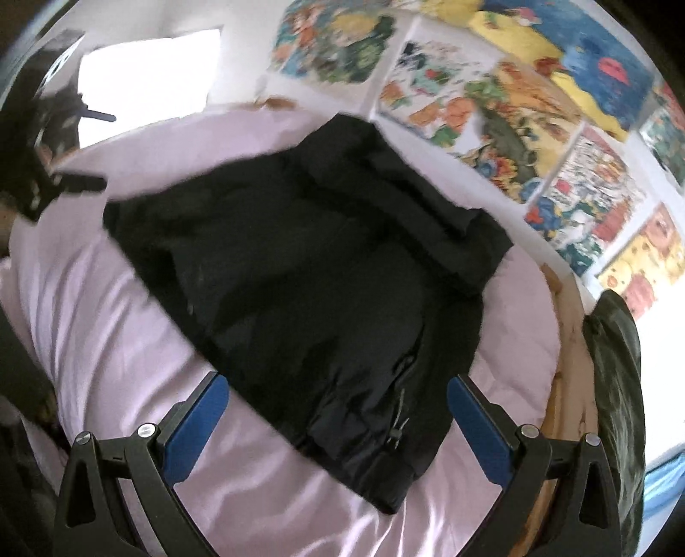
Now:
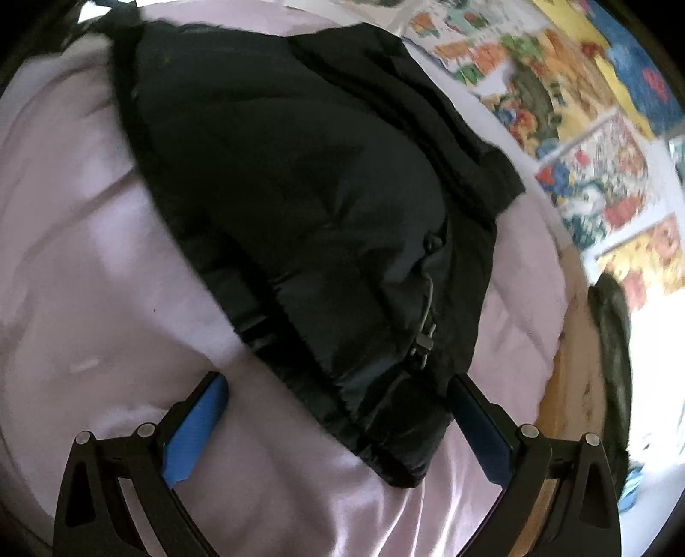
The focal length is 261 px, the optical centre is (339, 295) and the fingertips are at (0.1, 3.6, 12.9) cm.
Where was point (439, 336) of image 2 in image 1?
[409, 427]
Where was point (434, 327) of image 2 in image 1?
[406, 421]
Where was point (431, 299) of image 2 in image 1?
[402, 403]
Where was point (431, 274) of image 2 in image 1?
[404, 387]
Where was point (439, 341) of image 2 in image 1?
[409, 431]
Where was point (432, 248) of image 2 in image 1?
[404, 367]
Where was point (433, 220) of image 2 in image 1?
[407, 346]
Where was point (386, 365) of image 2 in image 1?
[370, 450]
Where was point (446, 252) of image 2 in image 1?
[421, 360]
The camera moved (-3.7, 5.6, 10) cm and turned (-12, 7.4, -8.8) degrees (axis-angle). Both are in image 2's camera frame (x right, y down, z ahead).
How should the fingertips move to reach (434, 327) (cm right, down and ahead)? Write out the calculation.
Same point in image 1: (406, 421)
Lens distortion: large, but it has little effect on this depth
Without the rotation = (406, 421) rotated by (12, -7.4, 8.8) degrees = (353, 363)
Disparity in x = 353 − 434 = -81 px
Pixels from centre = 353 − 339 = 14 px
Depth = (focal length × move right − pixels from centre × move ahead) ÷ disparity = (261 × (-3.7) − 14 × 10) ÷ (-81) = (-965.7 − 140) ÷ (-81) = -1105.7 ÷ (-81) = 13.7 cm
Right of the camera ≈ 5.3 cm
Down from the camera ≈ 1.7 cm
From the fingertips = (right, down, depth) − fingertips = (5.3, 1.7, 13.7) − (0.1, 3.6, 12.9) = (5.2, -1.9, 0.8) cm
Between the fingers? no
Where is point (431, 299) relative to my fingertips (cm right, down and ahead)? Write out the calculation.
Same point in image 1: (402, 403)
Lens distortion: small
Without the rotation = (402, 403) rotated by (12, -7.4, 8.8) degrees = (353, 347)
Disparity in x = 353 − 431 = -78 px
Pixels from centre = 353 − 339 = 14 px
Depth = (focal length × move right − pixels from centre × move ahead) ÷ disparity = (261 × (-3.7) − 14 × 10) ÷ (-78) = (-965.7 − 140) ÷ (-78) = -1105.7 ÷ (-78) = 14.2 cm
Right of the camera ≈ 5.2 cm
Down from the camera ≈ 0.2 cm
From the fingertips = (right, down, depth) − fingertips = (5.2, 0.2, 14.2) − (0.1, 3.6, 12.9) = (5.1, -3.4, 1.3) cm
Between the fingers? no
